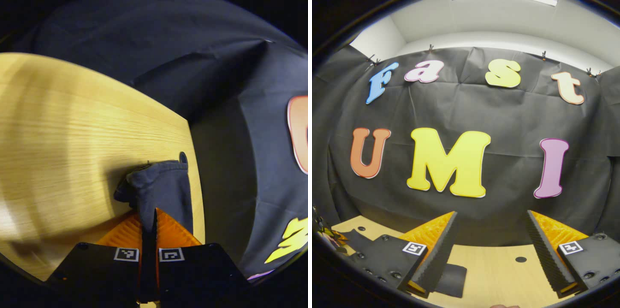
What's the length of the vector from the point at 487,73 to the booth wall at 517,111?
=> approx 34.1cm
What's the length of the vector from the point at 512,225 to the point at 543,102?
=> approx 80.5cm
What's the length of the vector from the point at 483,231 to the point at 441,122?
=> approx 67.4cm
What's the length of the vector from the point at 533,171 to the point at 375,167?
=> approx 83.3cm
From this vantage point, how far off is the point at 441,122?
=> Somewhere near 67.1cm.
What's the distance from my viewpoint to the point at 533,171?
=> Looks like 60.2cm.
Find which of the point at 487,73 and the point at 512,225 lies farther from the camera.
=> The point at 487,73.
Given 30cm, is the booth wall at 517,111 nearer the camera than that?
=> No.
